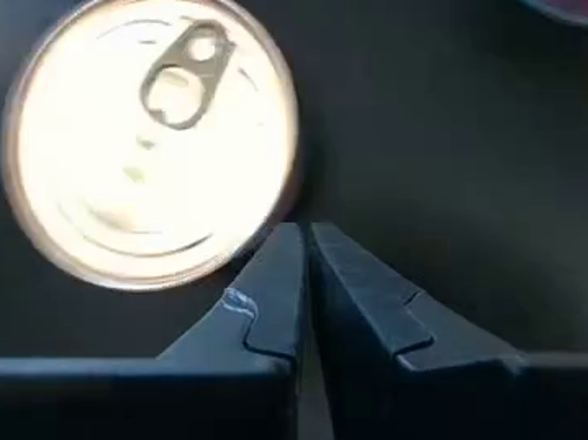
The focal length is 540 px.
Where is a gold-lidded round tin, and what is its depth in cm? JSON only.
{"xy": [153, 130], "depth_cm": 13.9}
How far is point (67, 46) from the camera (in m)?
0.145
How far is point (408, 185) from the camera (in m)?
0.170
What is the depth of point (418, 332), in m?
0.063
